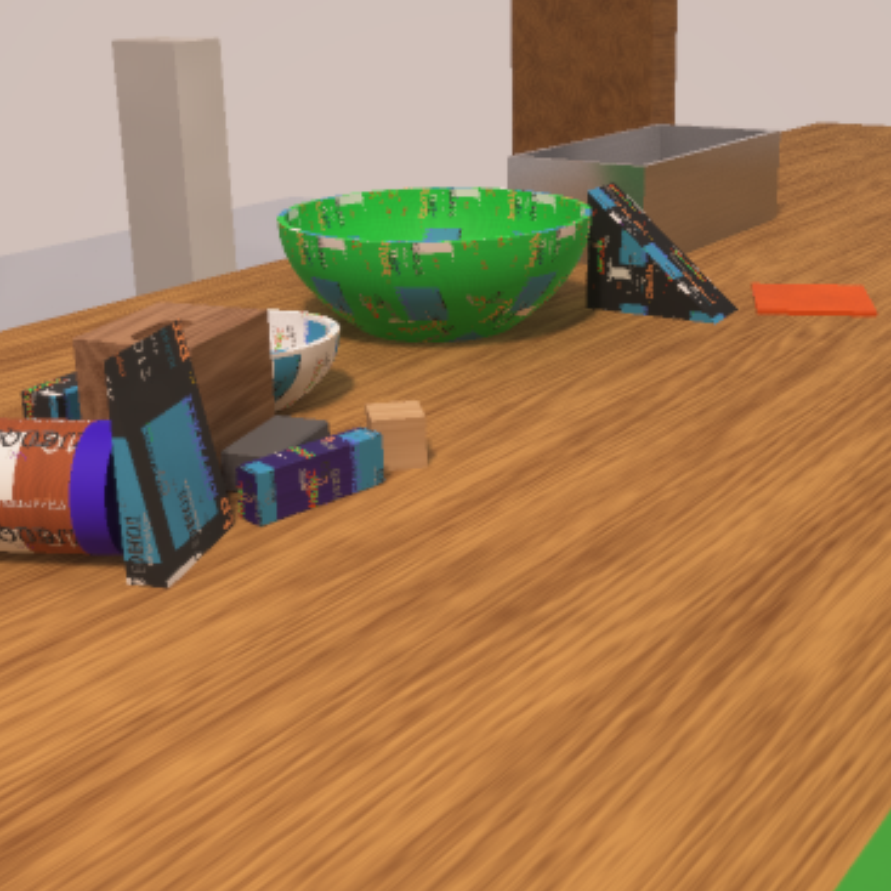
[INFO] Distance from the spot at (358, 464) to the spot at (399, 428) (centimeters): 3.6
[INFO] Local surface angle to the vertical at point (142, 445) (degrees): 10
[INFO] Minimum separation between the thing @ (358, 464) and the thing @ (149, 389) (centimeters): 0.5
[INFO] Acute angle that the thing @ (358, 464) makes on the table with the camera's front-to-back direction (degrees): 47
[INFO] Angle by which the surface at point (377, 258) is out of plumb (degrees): 9
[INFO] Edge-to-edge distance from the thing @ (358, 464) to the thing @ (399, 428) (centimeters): 0.7
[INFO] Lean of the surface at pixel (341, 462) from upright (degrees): 1
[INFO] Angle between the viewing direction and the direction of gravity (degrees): 70
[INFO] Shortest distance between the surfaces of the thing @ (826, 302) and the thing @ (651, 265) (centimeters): 1.3
